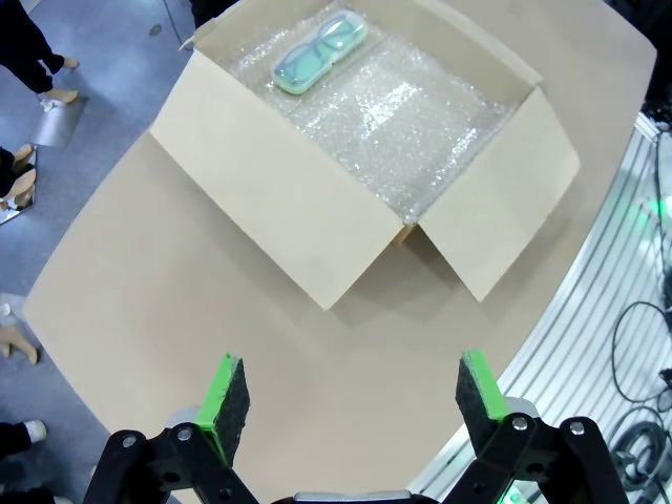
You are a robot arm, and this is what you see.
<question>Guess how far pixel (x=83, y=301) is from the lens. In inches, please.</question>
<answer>I'd say 18.1 inches.</answer>
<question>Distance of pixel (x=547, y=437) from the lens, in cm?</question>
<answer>9.4 centimetres or so.</answer>
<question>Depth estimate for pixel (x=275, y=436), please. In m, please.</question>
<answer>About 0.428 metres from the camera.</answer>
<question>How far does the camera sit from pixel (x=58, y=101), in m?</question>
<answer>It's roughly 1.545 metres from the lens.</answer>
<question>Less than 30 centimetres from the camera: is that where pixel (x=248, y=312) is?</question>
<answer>No</answer>
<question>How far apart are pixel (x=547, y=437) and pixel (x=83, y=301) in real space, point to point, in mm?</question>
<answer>That's roughly 562 millimetres.</answer>
